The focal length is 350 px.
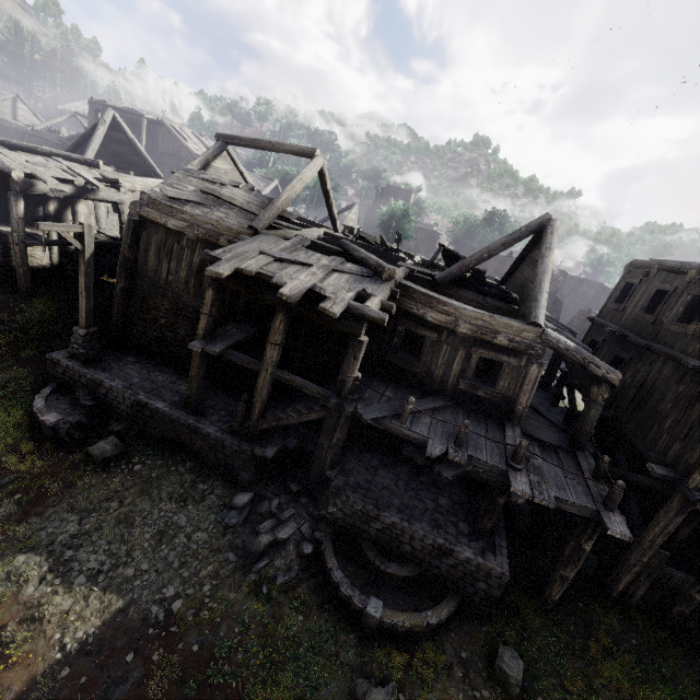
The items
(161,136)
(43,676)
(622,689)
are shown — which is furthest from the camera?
(161,136)

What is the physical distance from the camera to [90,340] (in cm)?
1238

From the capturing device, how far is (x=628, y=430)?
11.7 metres

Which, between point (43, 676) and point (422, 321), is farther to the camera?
point (422, 321)

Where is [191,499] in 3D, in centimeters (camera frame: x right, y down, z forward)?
(-461, 436, 1022)

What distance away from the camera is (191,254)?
12.4 metres

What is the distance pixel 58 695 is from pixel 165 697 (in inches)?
75.7

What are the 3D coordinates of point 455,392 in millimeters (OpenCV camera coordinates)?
(3331, 1329, 11047)

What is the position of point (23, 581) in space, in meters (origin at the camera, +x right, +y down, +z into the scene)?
(-7.29, 5.16, 7.81)

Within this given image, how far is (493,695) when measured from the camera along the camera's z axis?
7738mm

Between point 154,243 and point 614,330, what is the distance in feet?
58.9

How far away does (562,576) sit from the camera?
9156mm

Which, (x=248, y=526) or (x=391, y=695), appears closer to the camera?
(x=391, y=695)

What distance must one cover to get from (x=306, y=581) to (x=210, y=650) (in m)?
2.45

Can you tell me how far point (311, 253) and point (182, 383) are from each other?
6868 mm

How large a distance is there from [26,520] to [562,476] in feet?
45.9

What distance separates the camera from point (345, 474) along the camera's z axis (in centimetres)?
1064

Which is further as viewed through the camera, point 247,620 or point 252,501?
point 252,501

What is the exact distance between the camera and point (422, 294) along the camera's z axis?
10.5 m

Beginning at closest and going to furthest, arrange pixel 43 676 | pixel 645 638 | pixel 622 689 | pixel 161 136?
1. pixel 43 676
2. pixel 622 689
3. pixel 645 638
4. pixel 161 136

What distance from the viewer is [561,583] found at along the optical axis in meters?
9.21

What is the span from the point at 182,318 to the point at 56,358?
14.0ft

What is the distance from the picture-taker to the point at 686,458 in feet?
30.8
